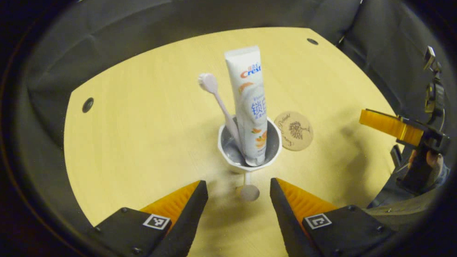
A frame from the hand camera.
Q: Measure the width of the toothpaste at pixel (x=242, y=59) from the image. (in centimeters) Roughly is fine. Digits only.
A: 3
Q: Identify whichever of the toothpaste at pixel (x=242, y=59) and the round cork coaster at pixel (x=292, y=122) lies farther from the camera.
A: round cork coaster
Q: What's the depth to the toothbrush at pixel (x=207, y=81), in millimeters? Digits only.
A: 129
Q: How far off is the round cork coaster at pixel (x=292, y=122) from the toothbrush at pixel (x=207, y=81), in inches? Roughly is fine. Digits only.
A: 9
